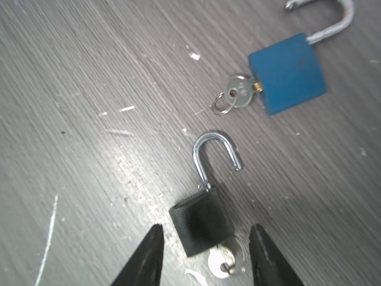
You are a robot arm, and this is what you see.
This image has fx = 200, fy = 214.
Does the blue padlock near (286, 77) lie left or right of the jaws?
Right.
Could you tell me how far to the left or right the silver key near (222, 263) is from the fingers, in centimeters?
1.0 cm to the right.
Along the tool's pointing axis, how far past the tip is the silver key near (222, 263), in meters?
0.011 m.
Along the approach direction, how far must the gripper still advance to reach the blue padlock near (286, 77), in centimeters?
5.2 cm.
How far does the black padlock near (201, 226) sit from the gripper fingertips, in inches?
0.9 in.
